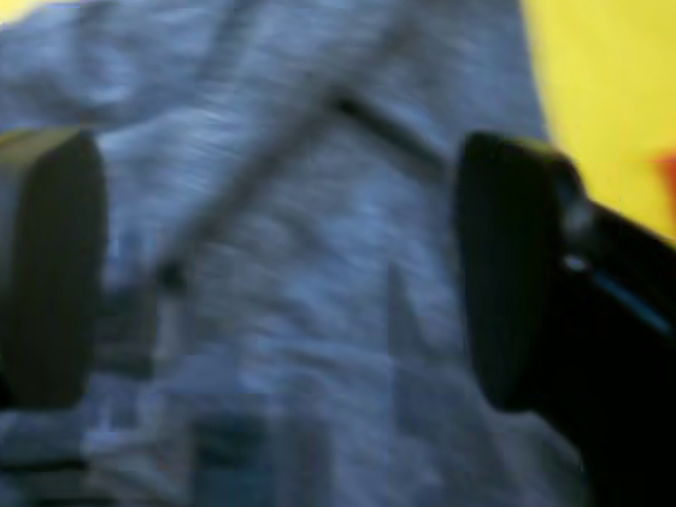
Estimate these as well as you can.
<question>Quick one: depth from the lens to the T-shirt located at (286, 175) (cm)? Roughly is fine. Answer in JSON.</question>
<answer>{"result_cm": 18}</answer>
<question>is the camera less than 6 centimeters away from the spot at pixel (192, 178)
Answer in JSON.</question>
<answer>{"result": false}</answer>
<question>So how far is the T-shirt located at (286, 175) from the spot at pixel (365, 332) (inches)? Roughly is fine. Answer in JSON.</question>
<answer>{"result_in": 2}</answer>
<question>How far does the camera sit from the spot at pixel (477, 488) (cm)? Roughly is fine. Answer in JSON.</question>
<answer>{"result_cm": 18}</answer>
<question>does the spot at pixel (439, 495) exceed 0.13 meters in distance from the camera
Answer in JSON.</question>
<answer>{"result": true}</answer>
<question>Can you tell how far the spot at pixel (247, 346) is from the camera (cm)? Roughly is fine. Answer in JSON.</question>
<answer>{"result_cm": 17}</answer>
